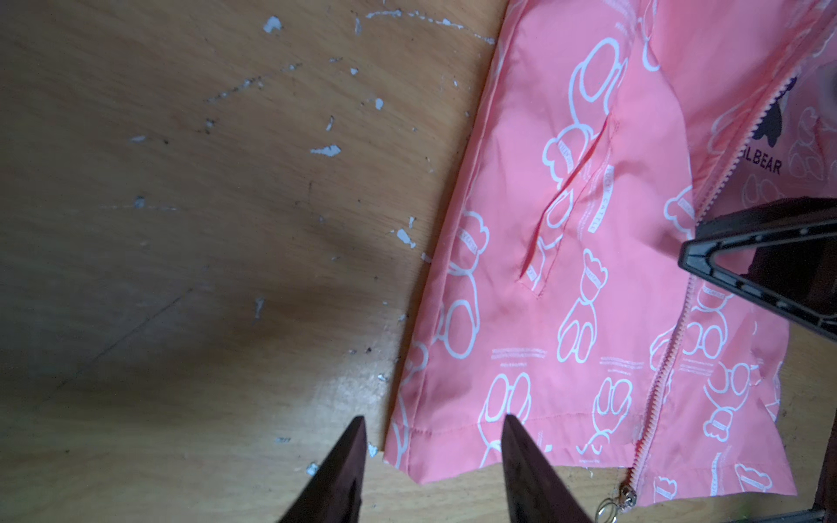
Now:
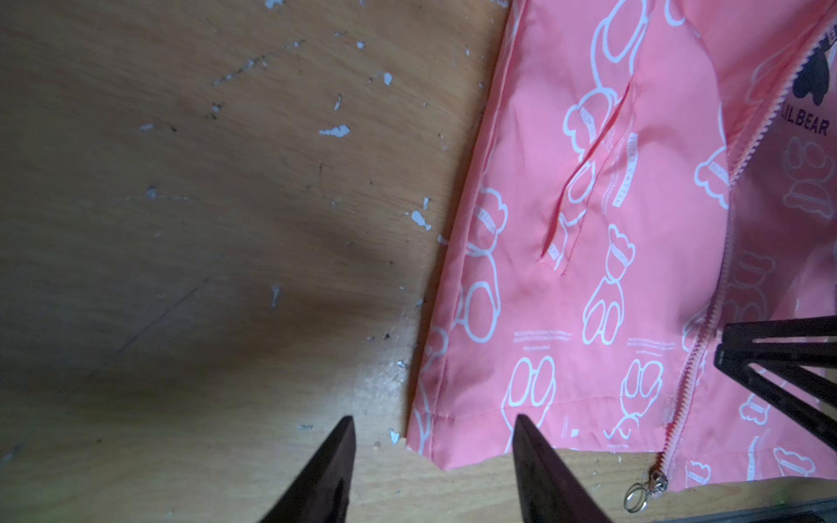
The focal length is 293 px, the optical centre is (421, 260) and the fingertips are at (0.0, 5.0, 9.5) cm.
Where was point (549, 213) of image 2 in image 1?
[529, 236]
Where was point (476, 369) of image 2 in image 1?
[454, 384]
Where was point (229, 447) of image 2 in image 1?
[203, 459]
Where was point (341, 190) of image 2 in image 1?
[329, 206]
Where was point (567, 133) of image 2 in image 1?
[546, 163]
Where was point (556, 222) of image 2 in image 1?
[535, 244]
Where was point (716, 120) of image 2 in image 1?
[685, 160]
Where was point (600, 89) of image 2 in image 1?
[577, 125]
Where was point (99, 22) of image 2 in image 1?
[97, 37]
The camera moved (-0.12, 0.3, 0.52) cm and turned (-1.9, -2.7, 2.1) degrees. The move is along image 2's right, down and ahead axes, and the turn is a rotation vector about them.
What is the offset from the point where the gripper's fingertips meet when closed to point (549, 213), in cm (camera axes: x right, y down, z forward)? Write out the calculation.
Match in image 1: (529, 236)
Lens distortion: small
With the camera's turn undone = (529, 236) rotated by (1.9, 2.7, -2.1) degrees = (544, 221)
Disparity in y = 221 − 213 = 8 px, too small to triangulate
Estimated depth ≈ 15.1 cm
Right of the camera = (x − centre x) × depth ÷ focal length = (549 − 421) × 15.1 ÷ 293 = 6.6 cm
Down from the camera = (y − centre y) × depth ÷ focal length = (213 − 260) × 15.1 ÷ 293 = -2.4 cm
Offset = (right, down, depth) − fingertips = (6.6, -2.4, 15.1) − (0.0, 5.0, 9.5) = (6.6, -7.4, 5.6) cm
Between the fingers? no
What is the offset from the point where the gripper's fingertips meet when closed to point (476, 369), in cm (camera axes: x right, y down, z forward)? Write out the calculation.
Match in image 1: (454, 384)
Lens distortion: small
With the camera's turn undone = (454, 384) rotated by (1.9, 2.7, -2.1) degrees = (472, 372)
Disparity in x = 472 − 476 = -4 px, too small to triangulate
Estimated depth ≈ 14.5 cm
Right of the camera ≈ 2.7 cm
Down from the camera ≈ 5.0 cm
Offset = (right, down, depth) − fingertips = (2.7, 5.0, 14.5) − (0.0, 5.0, 9.5) = (2.7, 0.0, 5.0) cm
Between the fingers? no
